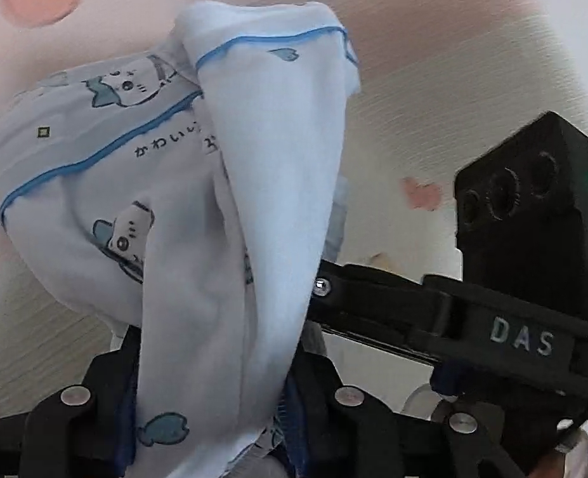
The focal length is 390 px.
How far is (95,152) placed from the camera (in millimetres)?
113

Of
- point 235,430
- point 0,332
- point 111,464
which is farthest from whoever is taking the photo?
point 0,332

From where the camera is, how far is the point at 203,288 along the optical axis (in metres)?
0.096

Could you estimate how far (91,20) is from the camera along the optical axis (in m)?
0.217

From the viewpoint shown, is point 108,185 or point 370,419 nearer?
point 370,419

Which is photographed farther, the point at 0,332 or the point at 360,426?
the point at 0,332

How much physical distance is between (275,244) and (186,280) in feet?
0.080

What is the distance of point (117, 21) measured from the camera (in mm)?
230

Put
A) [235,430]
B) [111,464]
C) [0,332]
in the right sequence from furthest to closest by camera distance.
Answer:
[0,332] > [235,430] > [111,464]

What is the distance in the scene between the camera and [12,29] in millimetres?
182

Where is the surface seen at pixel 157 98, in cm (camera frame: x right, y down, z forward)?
(-4.6, -4.9, 12.4)

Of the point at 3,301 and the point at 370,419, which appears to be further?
the point at 3,301

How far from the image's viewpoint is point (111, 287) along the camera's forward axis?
0.104 meters

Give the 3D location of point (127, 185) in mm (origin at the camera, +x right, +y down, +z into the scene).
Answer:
(-51, -17, 112)

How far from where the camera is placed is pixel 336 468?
0.070m

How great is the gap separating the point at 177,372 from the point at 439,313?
6.4 centimetres

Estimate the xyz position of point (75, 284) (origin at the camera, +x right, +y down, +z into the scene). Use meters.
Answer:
(-0.065, 0.015, 0.104)

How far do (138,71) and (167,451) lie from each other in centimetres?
12.7

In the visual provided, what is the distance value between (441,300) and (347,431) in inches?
1.42

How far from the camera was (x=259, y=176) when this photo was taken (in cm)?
9.8

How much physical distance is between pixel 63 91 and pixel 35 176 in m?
0.035

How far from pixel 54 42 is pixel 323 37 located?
201 millimetres

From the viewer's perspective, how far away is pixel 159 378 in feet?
0.289
